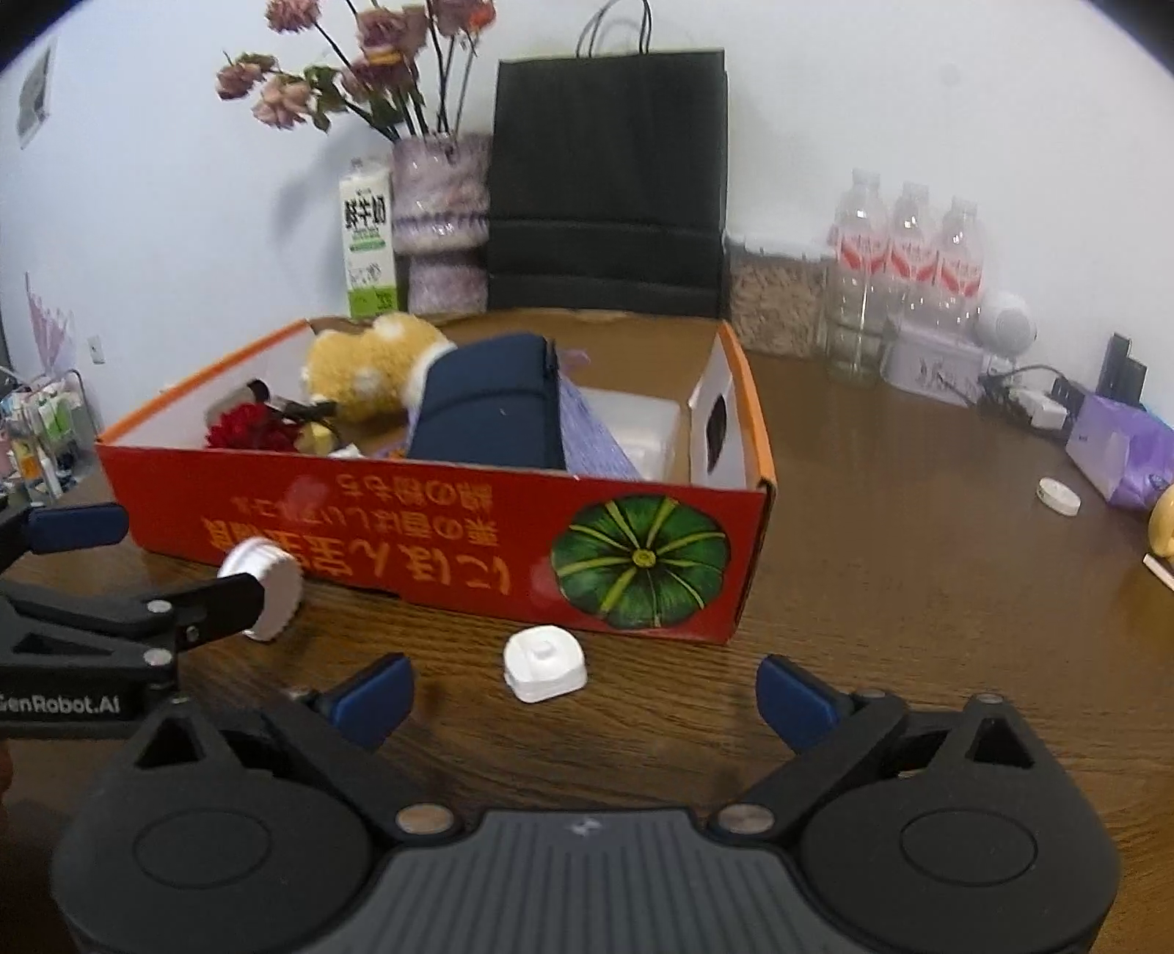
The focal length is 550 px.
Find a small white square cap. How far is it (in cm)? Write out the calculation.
Location: (545, 663)
Edges: (504, 675), (582, 650)
Apparent size = √((582 - 504)² + (675 - 650)²) = 82 px
True size ≈ 2.9 cm
Distance = focal length · true size / apparent size = 550 · 2.9 / 82 = 19.5 cm
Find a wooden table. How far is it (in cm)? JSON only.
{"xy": [918, 573], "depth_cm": 24.1}
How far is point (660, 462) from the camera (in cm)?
26.3
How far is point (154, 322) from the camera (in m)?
0.908
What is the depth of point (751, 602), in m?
0.225
